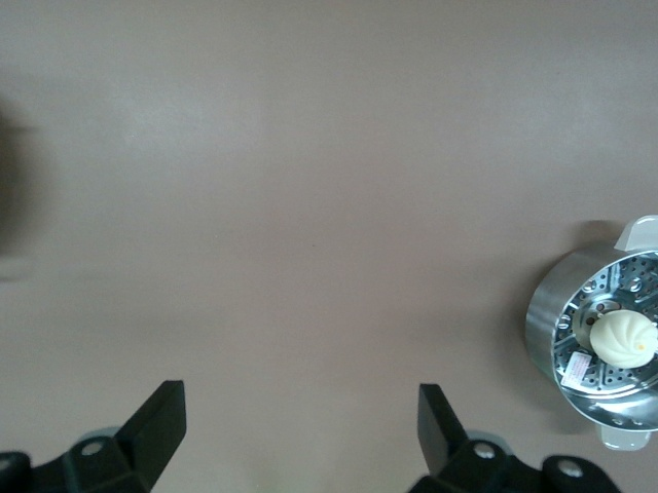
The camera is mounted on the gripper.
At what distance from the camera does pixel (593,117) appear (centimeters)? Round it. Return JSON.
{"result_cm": 52}
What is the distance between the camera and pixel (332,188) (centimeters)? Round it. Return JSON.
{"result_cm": 54}
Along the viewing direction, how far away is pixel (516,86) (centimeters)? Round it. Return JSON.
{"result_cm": 51}
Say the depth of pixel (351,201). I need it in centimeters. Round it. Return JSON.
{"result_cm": 54}
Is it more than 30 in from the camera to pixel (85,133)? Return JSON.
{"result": false}
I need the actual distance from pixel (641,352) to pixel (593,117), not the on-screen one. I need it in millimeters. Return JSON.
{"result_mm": 314}
